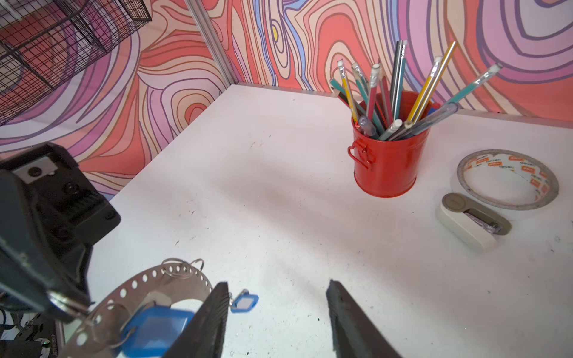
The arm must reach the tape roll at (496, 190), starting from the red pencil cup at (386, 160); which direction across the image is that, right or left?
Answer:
right
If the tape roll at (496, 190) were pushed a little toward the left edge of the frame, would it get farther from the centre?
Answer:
no
